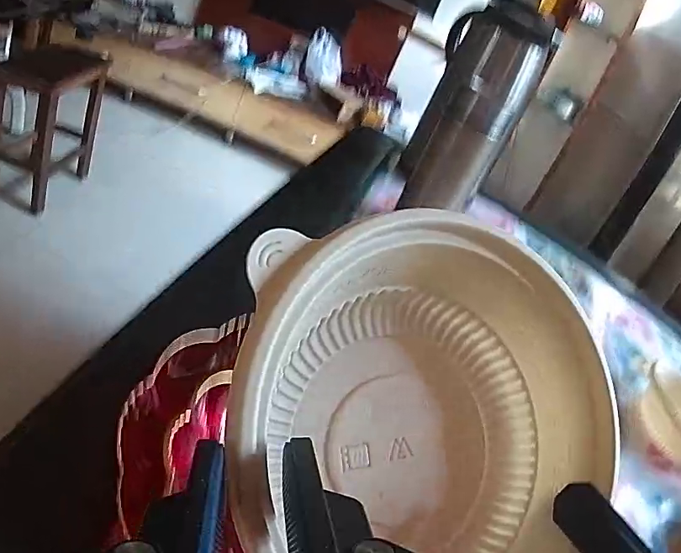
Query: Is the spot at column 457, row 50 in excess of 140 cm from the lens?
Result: No.
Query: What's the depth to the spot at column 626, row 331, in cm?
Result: 68.1 cm.
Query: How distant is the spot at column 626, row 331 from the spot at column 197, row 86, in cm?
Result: It comes to 216.3 cm.
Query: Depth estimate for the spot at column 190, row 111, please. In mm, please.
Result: Roughly 2334 mm.
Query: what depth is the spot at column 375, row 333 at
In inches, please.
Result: Looks like 6.9 in.
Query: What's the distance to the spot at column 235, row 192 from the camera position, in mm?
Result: Approximately 2017 mm.
